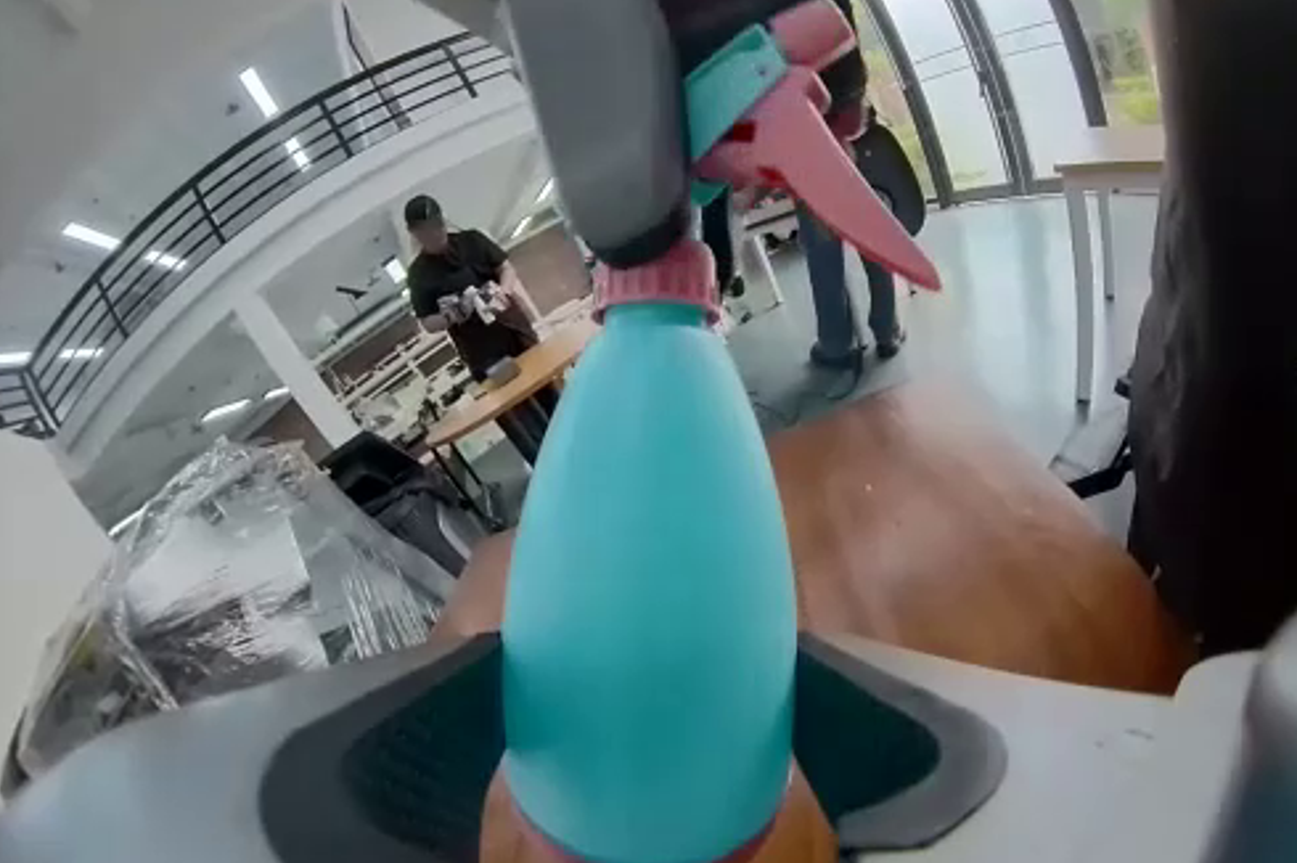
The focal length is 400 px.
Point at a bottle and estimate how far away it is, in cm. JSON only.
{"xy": [652, 586], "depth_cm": 6.5}
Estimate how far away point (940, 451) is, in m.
0.27
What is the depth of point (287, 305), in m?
2.80
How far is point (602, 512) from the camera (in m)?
0.07
